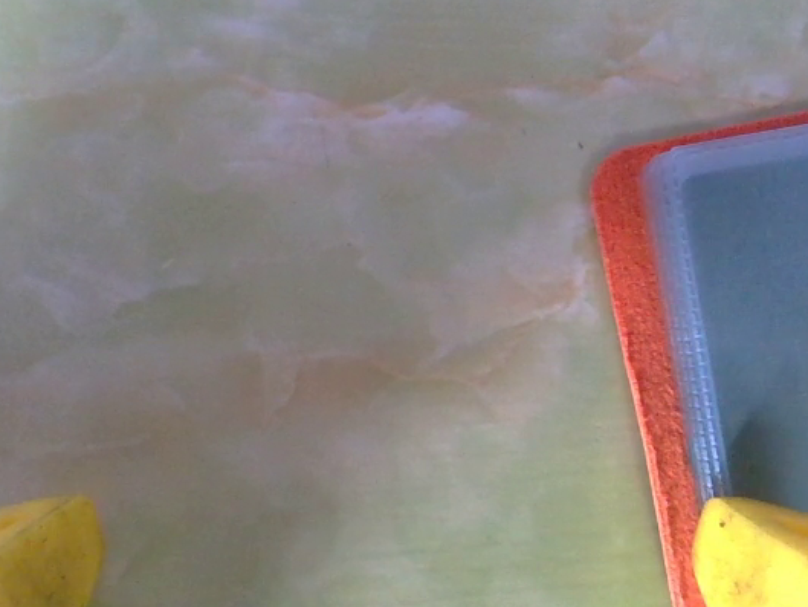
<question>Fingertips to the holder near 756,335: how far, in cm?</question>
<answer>6 cm</answer>
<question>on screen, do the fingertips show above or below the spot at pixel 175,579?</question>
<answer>above</answer>
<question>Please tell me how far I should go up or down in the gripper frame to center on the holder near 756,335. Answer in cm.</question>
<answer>2 cm up</answer>
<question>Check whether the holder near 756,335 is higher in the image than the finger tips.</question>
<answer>yes</answer>
